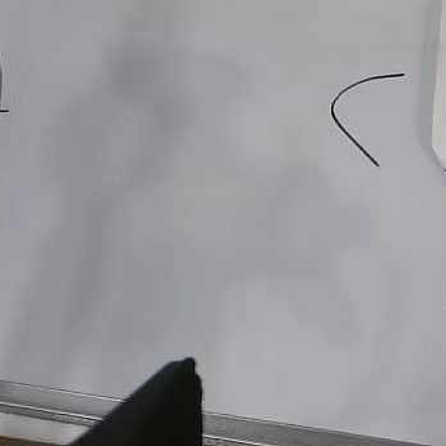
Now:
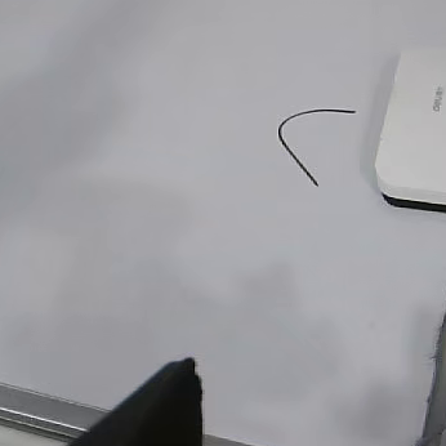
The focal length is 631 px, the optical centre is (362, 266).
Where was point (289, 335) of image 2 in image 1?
[376, 326]
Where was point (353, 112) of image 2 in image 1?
[403, 75]
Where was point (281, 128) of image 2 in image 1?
[333, 106]
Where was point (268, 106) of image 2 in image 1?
[318, 84]
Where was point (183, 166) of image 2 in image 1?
[250, 166]
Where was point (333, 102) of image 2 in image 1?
[380, 67]
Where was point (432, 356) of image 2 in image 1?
out of view
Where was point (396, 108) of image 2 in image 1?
[445, 74]
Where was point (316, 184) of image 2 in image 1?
[376, 164]
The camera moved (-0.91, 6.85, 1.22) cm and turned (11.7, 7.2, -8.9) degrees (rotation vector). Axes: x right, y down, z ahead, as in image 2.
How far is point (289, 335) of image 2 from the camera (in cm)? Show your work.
Match in image 1: (376, 326)
Lens distortion: small
Corrected for the turn = (376, 326) rotated by (-11.7, -7.2, 8.9) degrees = (275, 456)
Parallax in y = 456 - 335 = 121 px
Pixels from centre = 456 - 266 = 190 px
Depth = (focal length * move down - pixels from centre * move ahead) / parallax = (631 * 6.85 - 190 * 1.22) / 121 = (4322.35 - 231.8) / 121 = 4090.55 / 121 = 33.8 cm
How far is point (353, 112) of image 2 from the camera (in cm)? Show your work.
Match in image 1: (403, 75)
Lens distortion: small
Corrected for the turn = (403, 75) rotated by (-11.7, -7.2, 8.9) degrees = (342, 211)
Parallax in y = 211 - 112 = 99 px
Pixels from centre = 211 - 266 = -55 px
Depth = (focal length * move down - pixels from centre * move ahead) / parallax = (631 * 6.85 - (-55) * 1.22) / 99 = (4322.35 - (-67.1)) / 99 = 4389.45 / 99 = 44.3 cm
